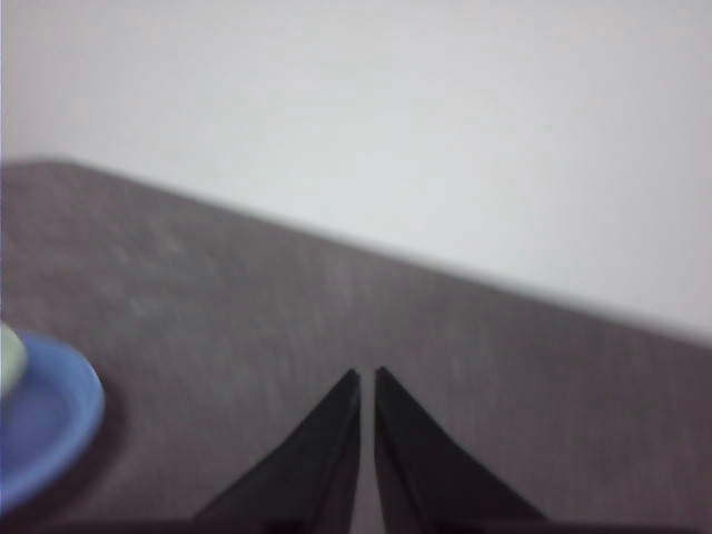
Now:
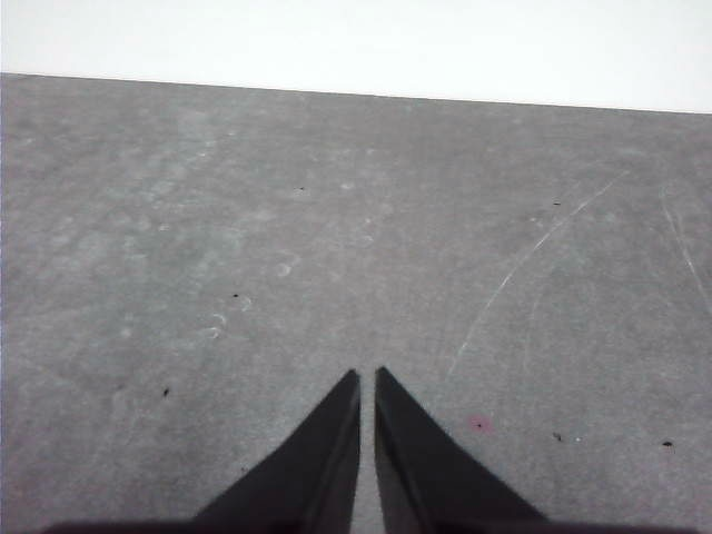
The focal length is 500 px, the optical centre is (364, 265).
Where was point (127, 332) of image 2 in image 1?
hidden
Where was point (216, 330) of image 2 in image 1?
hidden
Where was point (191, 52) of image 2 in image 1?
[351, 217]
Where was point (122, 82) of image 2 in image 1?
[289, 227]
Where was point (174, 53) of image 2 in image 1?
[337, 215]
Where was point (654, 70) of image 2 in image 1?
out of view
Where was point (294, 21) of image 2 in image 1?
[442, 213]
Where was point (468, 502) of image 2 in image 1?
on the gripper
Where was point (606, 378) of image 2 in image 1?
out of view
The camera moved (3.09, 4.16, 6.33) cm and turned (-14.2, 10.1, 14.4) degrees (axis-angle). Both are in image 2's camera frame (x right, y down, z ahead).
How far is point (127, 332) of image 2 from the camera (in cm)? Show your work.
Match in image 1: hidden, so can't triangulate
Depth by eye ≈ 29.1 cm
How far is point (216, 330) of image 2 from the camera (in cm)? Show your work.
Match in image 1: hidden, so can't triangulate
Depth by eye ≈ 29.5 cm
